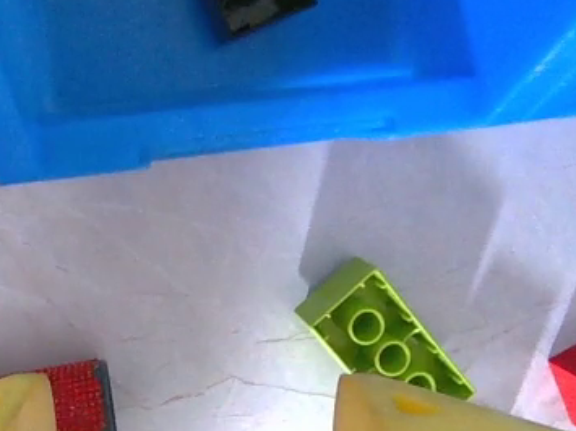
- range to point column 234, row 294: 240 millimetres
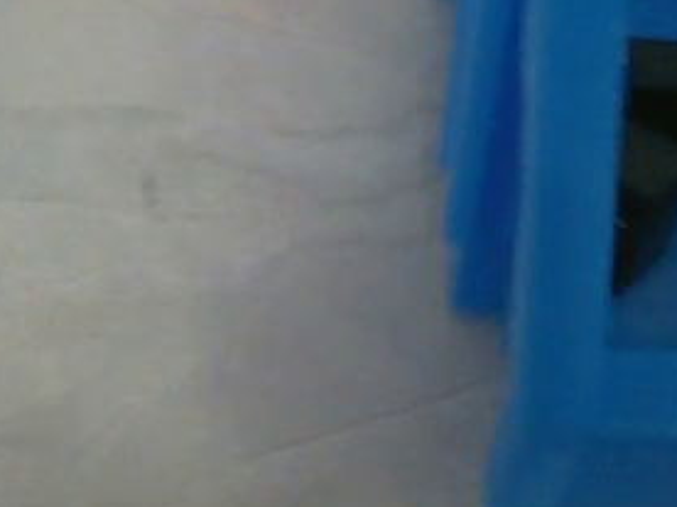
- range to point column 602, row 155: 135 millimetres
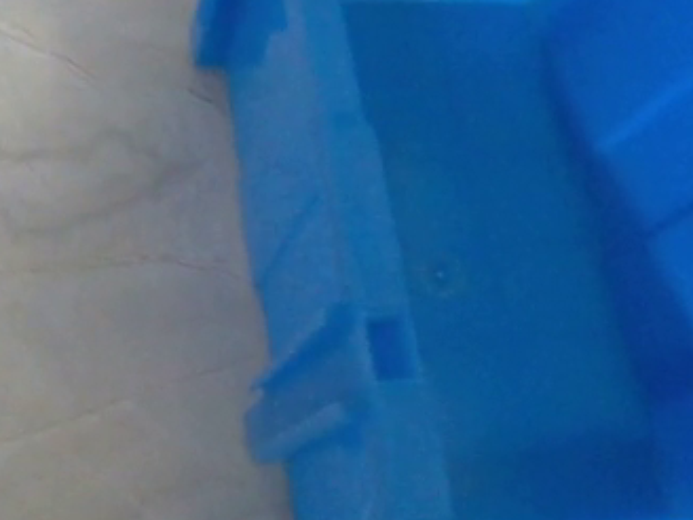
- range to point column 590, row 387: 291 millimetres
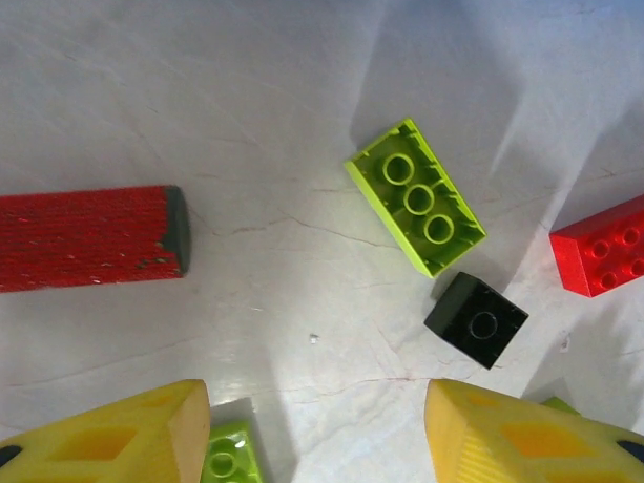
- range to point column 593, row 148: 209 millimetres
